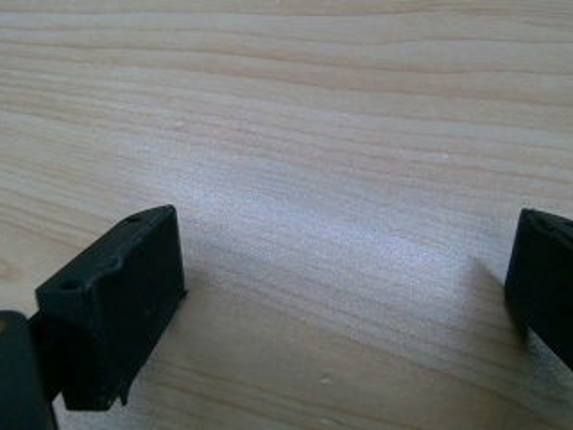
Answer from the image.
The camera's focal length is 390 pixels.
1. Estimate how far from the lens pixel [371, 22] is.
14.3 cm
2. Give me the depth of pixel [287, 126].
12.3 cm
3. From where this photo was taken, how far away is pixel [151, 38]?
14.5 cm
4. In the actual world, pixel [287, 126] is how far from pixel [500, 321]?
8.2 cm
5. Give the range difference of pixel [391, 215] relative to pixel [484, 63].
-2.4 cm
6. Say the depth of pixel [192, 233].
10.9 cm
